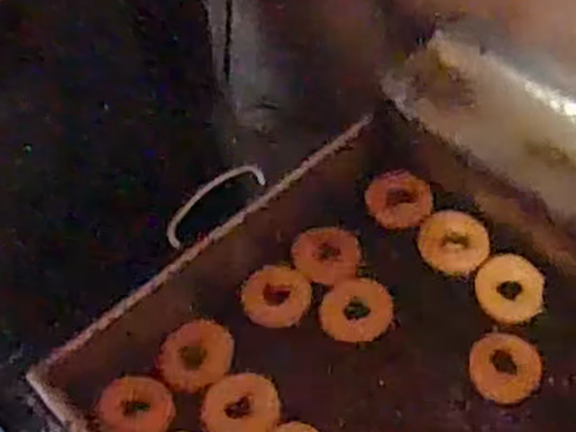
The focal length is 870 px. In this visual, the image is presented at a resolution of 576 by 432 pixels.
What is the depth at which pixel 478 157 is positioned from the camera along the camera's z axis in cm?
91.3

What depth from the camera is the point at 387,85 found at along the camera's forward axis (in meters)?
0.94

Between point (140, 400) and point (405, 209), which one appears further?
point (405, 209)

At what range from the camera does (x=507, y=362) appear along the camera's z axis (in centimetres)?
82.6

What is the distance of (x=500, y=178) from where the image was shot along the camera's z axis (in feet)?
2.97

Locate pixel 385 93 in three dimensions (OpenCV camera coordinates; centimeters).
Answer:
(10.7, -13.4, 94.2)

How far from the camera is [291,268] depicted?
3.052 feet

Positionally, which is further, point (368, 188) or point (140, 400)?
point (368, 188)

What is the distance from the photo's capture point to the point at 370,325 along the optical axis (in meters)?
0.89

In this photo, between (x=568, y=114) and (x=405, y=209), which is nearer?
(x=568, y=114)

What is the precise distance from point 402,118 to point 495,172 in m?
0.12

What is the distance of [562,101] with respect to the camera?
2.834 feet

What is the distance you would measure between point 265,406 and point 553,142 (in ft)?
1.28

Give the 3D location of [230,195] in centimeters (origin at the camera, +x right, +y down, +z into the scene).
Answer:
(-5.9, -2.1, 89.7)

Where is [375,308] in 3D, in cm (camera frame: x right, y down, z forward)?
(9.0, 9.5, 88.6)

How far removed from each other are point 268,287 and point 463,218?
22.2 centimetres

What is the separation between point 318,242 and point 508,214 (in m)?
0.20

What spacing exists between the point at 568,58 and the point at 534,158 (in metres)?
0.11

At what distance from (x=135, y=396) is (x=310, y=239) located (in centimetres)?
24.7

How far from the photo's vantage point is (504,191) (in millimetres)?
907

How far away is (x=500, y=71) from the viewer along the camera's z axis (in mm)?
892
